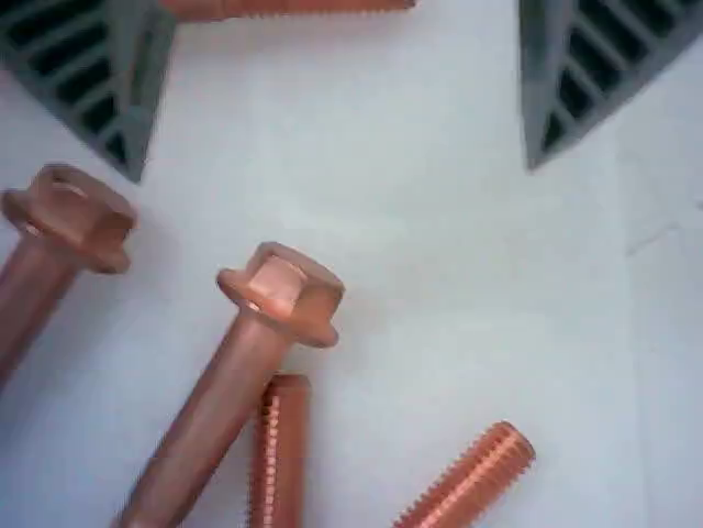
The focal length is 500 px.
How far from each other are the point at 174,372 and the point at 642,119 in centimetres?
17.6

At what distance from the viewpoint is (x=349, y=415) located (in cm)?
16.8

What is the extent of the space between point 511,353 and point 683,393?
0.189ft

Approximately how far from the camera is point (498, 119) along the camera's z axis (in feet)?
0.543

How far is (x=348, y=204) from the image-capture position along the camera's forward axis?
167 millimetres

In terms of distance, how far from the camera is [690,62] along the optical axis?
0.539 feet

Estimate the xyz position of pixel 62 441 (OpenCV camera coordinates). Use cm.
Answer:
(-9.4, 6.2, 17.0)

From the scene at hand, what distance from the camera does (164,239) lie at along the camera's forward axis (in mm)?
169

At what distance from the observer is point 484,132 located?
166mm

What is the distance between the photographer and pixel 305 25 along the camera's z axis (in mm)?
167

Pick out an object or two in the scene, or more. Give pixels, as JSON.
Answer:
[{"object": "copper bolts", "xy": [281, 292]}]

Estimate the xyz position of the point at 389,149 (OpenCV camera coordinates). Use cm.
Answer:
(1.7, -3.6, 16.7)

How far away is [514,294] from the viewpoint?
0.544 feet

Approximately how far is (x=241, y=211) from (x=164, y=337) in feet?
0.163
